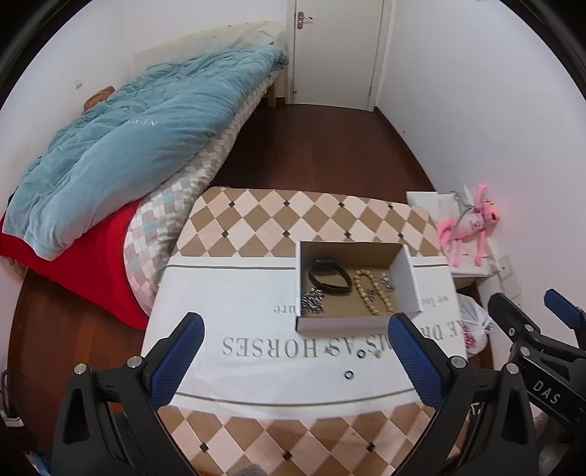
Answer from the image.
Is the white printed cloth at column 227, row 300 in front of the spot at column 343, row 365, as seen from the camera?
no
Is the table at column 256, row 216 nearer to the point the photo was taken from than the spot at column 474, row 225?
yes
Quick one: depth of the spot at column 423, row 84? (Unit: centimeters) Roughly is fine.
102 centimeters
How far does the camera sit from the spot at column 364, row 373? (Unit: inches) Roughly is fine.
11 inches
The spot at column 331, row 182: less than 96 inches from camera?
yes
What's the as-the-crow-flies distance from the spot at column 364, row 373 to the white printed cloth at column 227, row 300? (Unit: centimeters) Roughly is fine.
24 centimeters
